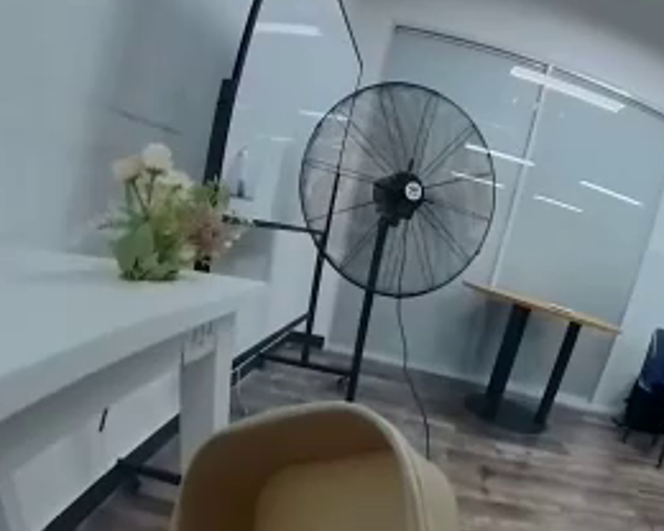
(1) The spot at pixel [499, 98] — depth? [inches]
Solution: 104.5 in
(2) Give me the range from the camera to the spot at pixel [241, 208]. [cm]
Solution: 111.8 cm
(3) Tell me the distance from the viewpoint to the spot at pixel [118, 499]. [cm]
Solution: 100.3 cm
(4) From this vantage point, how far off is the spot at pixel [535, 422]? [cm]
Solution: 201.5 cm
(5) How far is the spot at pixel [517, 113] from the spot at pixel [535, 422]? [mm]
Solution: 2165 mm
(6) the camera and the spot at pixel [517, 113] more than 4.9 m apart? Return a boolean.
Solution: false
